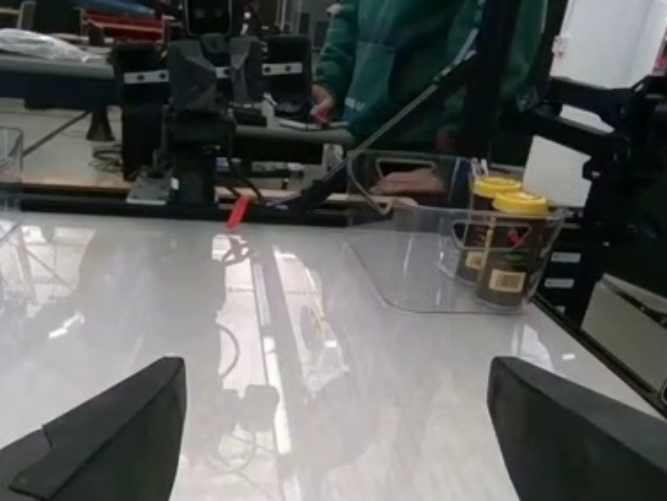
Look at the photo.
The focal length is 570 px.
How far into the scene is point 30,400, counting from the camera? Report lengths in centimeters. I'd say 35 cm.
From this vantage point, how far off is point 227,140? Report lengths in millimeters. Depth: 723 mm.
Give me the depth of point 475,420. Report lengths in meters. Around 0.40 m.
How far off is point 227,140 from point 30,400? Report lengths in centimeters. About 44 cm.
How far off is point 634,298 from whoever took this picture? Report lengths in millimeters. Looks like 3491 mm.
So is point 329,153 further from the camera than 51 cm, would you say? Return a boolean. true
